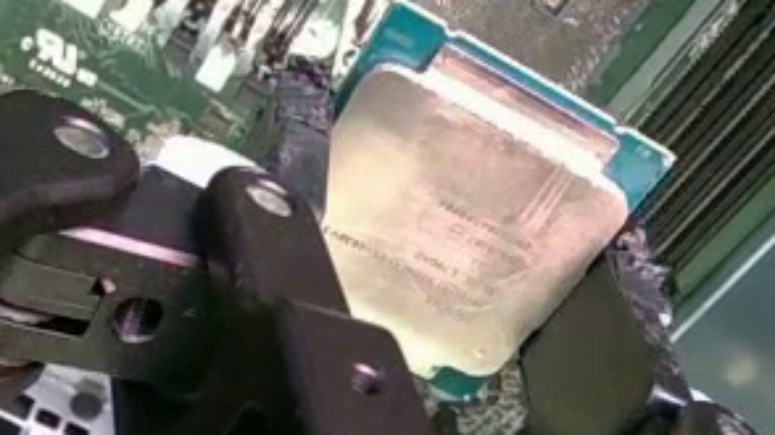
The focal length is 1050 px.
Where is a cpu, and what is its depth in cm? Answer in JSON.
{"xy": [491, 170], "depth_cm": 14.1}
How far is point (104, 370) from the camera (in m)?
0.11
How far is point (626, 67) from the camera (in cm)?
26.2
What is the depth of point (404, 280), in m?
0.15
